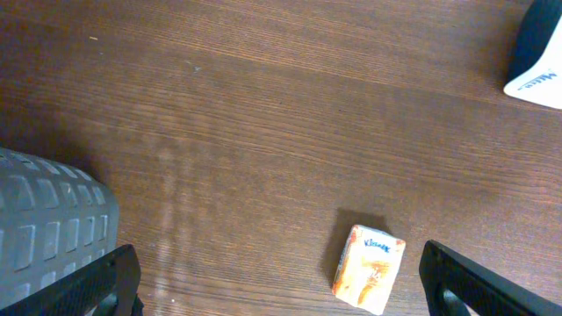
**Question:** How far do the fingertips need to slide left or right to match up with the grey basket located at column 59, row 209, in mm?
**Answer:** left 162 millimetres

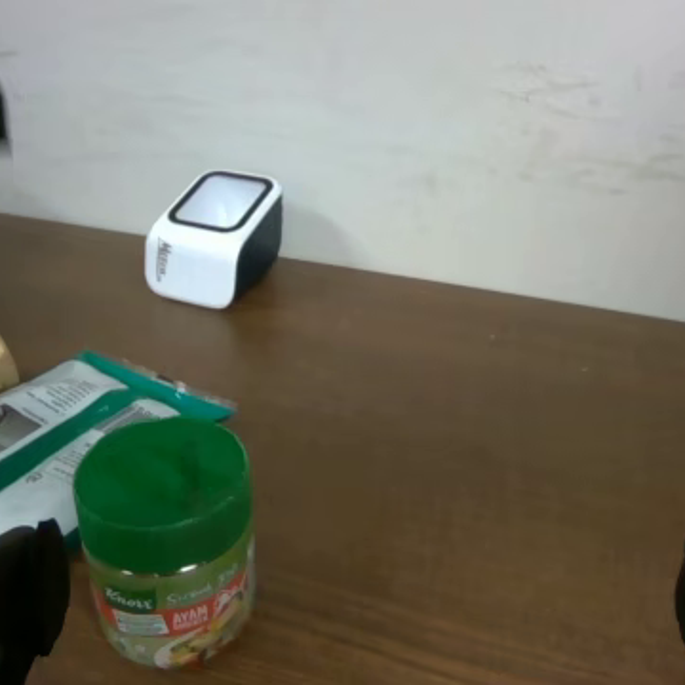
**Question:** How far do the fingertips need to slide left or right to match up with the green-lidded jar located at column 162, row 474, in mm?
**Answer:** left 75 millimetres

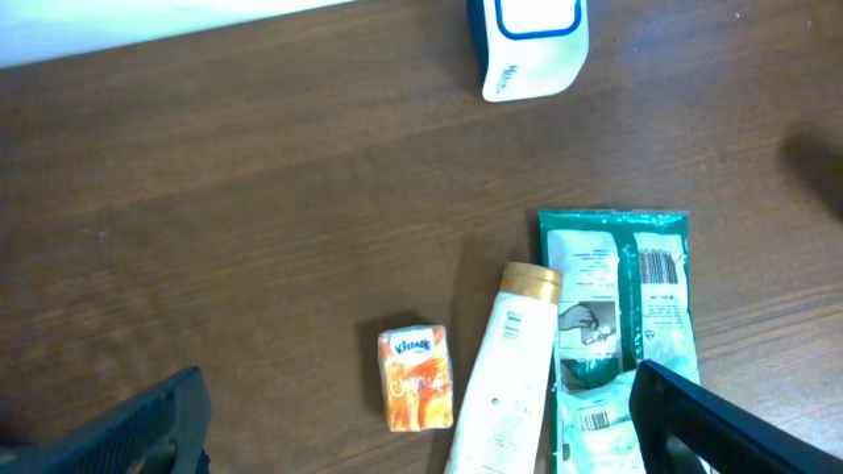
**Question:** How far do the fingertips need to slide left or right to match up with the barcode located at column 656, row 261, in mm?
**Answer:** right 207 millimetres

